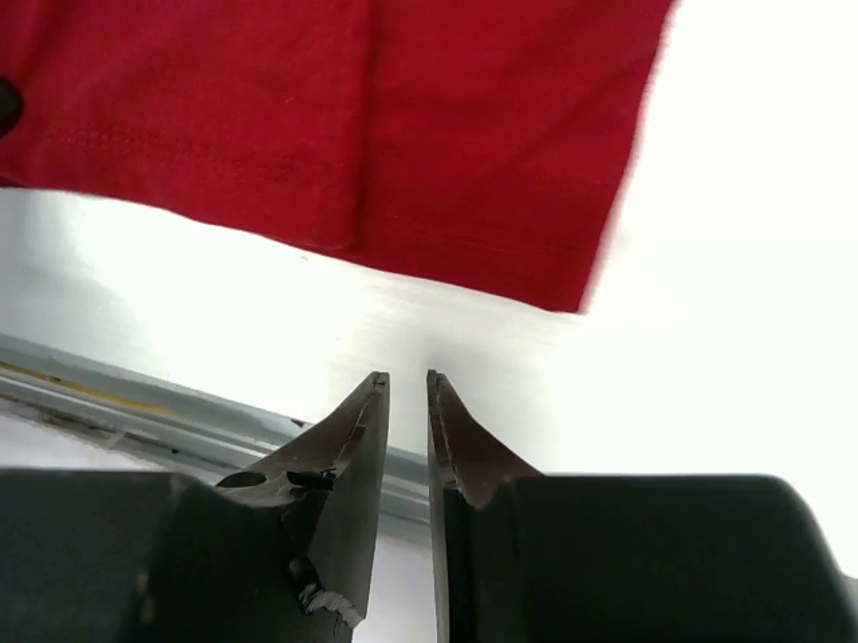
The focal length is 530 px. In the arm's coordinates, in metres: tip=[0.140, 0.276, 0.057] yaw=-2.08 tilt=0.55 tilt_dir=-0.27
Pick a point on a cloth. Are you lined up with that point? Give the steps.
Cloth: at (439, 139)
Going straight down, the gripper lands at: (431, 330)
Error right in the picture ≈ 0.003 m
Error up in the picture ≈ 0.066 m
Picture right, in the arm's axes = (cos(yaw), sin(yaw)) = (cos(-2.08), sin(-2.08)) = (-0.487, -0.873)
Picture up, in the arm's axes = (-sin(yaw), cos(yaw)) = (0.873, -0.487)
Move = error right * picture right + error up * picture up = 0.003 * (-0.487, -0.873) + 0.066 * (0.873, -0.487) = (0.056, -0.035) m
Goal = tip + move = (0.140, 0.276) + (0.056, -0.035) = (0.196, 0.241) m
Distance to move = sqrt(0.056^2 + (-0.035)^2) = 0.066 m
Lined up (within 0.02 m)? 0.066 >= 0.02, so no
